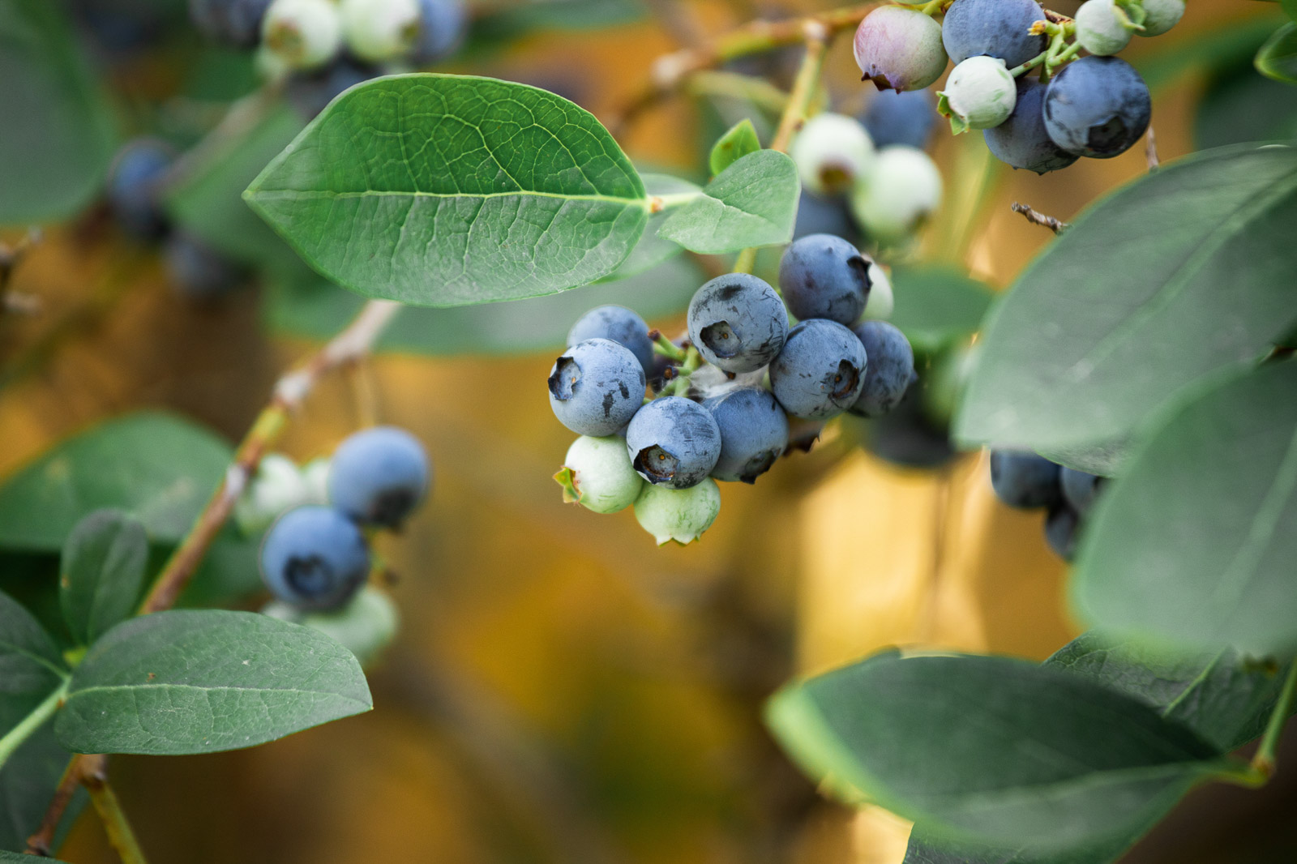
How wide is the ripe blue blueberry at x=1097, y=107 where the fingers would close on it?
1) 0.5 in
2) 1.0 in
1) 0.5 in
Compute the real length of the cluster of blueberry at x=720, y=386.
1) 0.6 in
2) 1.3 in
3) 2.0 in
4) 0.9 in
3) 2.0 in
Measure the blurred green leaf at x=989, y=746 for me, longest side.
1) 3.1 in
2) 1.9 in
2) 1.9 in
